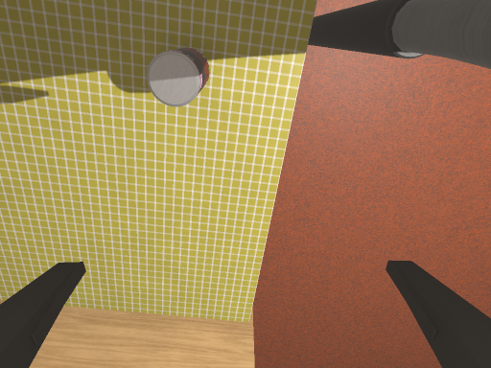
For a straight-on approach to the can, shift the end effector 7 cm to the left and 3 cm up.
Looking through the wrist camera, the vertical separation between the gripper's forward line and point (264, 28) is 9 cm up.
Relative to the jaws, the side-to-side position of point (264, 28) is 4 cm to the right.
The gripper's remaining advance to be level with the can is 30 cm.
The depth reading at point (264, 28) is 44 cm.
